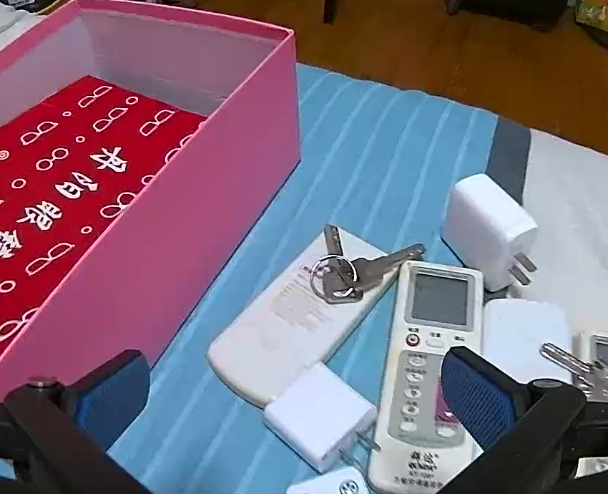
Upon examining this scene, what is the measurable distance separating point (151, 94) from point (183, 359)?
0.224m

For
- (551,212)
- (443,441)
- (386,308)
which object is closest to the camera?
(443,441)

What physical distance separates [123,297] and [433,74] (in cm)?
111.8

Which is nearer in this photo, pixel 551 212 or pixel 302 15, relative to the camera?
pixel 551 212

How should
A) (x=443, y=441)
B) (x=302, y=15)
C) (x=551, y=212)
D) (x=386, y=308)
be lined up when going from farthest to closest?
(x=302, y=15), (x=551, y=212), (x=386, y=308), (x=443, y=441)

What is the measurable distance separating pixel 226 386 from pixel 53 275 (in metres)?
0.115

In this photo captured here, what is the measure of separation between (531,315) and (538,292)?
0.022 meters

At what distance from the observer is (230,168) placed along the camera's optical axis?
30.9 centimetres

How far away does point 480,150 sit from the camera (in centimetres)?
40.5

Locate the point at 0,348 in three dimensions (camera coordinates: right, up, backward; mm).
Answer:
(-138, -47, -214)

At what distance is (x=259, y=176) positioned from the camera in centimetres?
34.5

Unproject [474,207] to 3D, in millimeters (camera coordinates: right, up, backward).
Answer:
(103, 23, -313)

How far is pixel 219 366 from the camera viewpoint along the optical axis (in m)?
0.289

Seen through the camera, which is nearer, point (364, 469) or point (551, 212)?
point (364, 469)

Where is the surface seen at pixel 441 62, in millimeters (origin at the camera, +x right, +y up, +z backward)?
(339, 450, -1235)

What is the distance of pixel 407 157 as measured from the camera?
39.9 cm

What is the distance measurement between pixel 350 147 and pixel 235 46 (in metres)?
0.120

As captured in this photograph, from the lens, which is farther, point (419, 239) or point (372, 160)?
point (372, 160)

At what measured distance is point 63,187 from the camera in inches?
13.06

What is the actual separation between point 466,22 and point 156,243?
1.363 metres

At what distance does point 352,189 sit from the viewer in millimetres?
379

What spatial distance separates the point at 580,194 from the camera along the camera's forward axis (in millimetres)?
379

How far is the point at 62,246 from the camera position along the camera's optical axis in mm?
293
